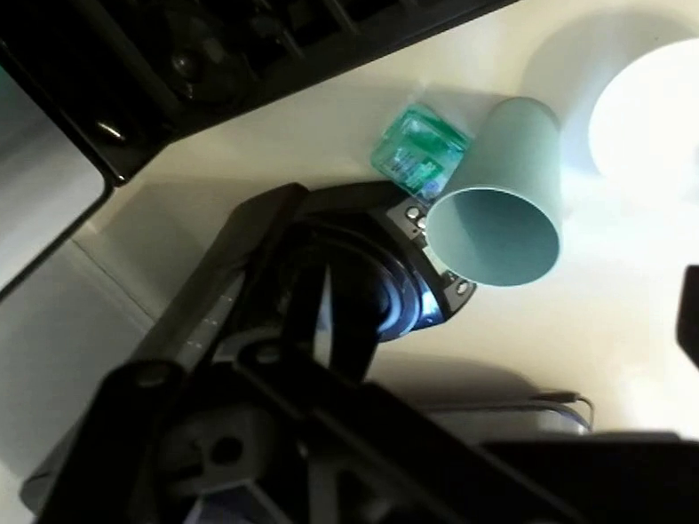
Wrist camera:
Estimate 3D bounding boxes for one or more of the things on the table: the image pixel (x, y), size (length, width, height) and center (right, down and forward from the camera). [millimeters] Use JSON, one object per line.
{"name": "light green cup", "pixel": [496, 221], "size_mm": [94, 83, 130], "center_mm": [111, -57, 453]}

